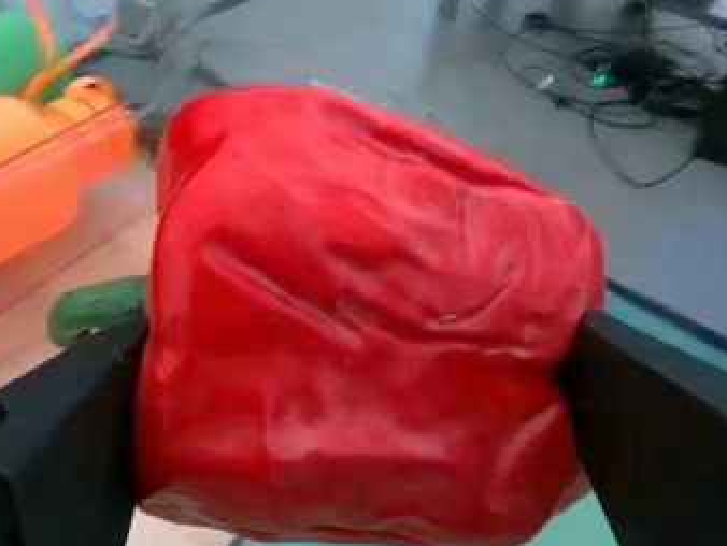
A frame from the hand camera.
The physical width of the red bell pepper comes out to 2.0 in.
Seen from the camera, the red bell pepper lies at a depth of 3.0 in.
